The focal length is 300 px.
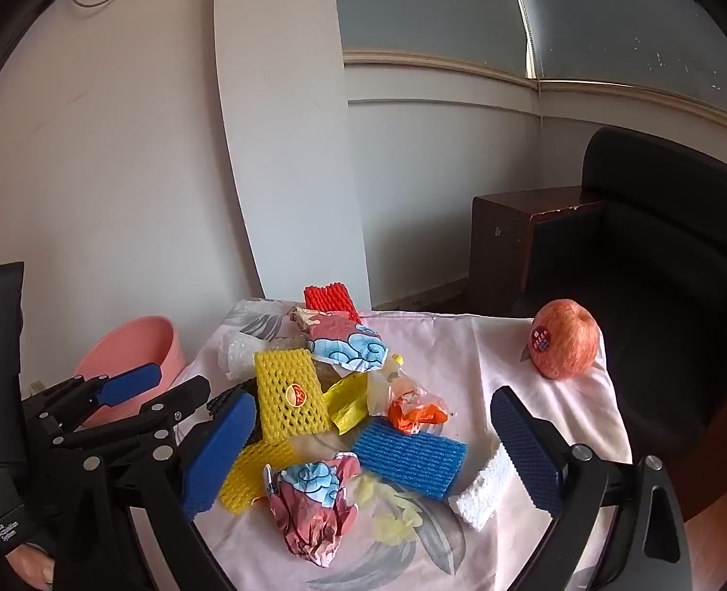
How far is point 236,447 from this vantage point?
0.090 metres

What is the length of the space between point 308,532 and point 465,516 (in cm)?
10.8

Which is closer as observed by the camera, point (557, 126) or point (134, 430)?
point (134, 430)

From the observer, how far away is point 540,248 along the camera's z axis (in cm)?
58.6

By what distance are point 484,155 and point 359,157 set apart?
537 mm

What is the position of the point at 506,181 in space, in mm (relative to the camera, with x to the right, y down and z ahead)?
(622, -505, 1126)

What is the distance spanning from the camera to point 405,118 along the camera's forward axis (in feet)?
2.775

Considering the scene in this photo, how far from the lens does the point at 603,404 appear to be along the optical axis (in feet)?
0.680

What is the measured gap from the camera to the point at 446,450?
8.18 inches

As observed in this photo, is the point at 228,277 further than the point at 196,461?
Yes

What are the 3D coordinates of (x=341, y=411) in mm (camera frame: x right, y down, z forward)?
(-20, 100, 244)

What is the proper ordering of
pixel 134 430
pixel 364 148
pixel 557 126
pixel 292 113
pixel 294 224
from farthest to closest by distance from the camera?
pixel 557 126
pixel 364 148
pixel 294 224
pixel 292 113
pixel 134 430

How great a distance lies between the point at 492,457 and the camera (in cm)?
19.0

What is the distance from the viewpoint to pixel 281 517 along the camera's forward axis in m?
0.158

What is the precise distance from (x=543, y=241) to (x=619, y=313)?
27.7 cm

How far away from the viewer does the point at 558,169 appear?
3.477 ft

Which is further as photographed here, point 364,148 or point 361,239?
point 364,148

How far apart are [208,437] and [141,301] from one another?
0.821 m

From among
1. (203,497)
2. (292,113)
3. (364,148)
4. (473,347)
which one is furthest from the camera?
(364,148)

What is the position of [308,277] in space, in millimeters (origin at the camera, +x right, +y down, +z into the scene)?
(-137, -44, 727)

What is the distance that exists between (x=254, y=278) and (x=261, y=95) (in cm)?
48.1

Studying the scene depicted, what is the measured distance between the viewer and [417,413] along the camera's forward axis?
21.3 cm

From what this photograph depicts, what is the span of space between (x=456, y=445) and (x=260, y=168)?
608 mm
